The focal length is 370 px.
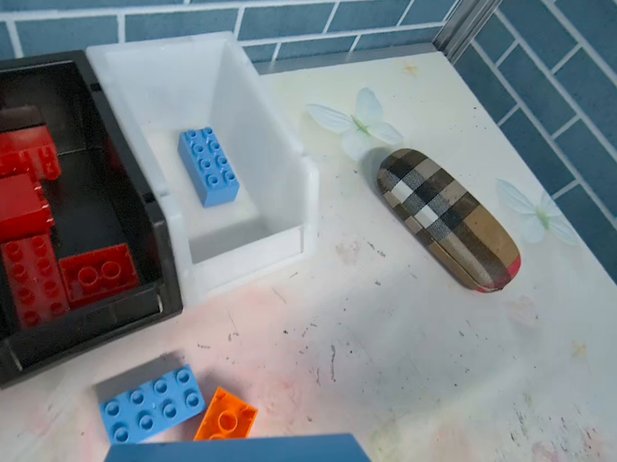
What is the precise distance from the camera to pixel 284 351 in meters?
0.289

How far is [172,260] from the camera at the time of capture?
22.6cm

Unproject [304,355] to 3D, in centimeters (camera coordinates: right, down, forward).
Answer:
(-0.5, 9.5, 29.5)

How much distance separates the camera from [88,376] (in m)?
0.221

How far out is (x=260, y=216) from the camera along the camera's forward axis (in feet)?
1.127

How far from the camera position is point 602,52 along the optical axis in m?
0.533

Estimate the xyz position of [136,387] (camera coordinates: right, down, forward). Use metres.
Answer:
(-0.111, 0.094, 0.214)

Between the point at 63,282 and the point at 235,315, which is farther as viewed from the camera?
the point at 235,315

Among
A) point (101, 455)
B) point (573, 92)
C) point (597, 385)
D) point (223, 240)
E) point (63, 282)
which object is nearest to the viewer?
point (101, 455)

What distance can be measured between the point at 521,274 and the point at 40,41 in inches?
20.35

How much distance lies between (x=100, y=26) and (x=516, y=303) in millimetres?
474

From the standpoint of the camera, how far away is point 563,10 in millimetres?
553

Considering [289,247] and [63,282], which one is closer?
[63,282]

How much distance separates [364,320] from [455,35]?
46.3cm

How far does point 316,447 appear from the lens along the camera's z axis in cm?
7.6

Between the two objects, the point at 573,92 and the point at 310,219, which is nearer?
the point at 310,219

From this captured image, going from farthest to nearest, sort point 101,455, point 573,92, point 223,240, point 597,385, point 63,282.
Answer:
1. point 573,92
2. point 597,385
3. point 223,240
4. point 63,282
5. point 101,455

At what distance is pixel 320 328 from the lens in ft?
1.027

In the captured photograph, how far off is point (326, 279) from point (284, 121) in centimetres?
13.1

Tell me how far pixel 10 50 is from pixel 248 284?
0.280 meters

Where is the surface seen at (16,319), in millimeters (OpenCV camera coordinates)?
(-198, 55, 216)

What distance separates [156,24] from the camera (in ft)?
1.197

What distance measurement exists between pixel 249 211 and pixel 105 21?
0.672ft
